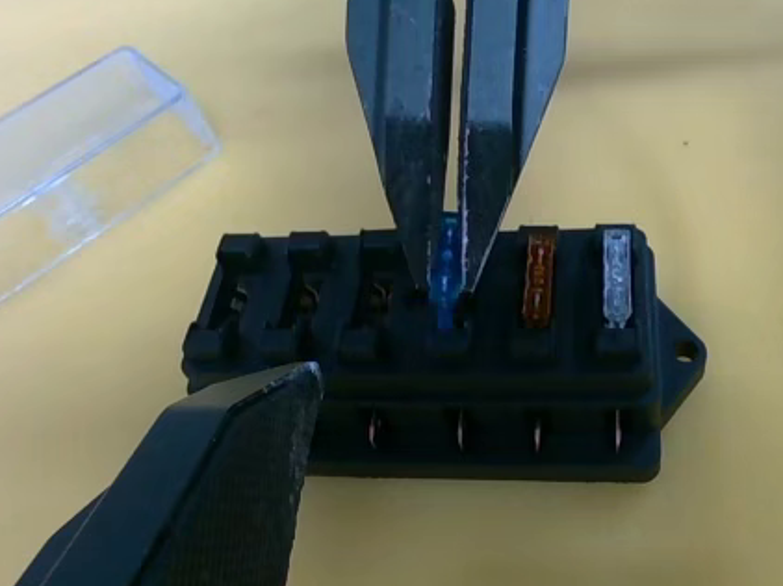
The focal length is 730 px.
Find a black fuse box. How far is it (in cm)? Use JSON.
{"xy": [474, 397], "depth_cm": 13.2}
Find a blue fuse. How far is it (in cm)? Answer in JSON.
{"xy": [446, 267], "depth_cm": 13.0}
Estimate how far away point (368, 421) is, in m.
0.139
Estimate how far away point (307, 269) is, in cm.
14.7
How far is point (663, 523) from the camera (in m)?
0.136
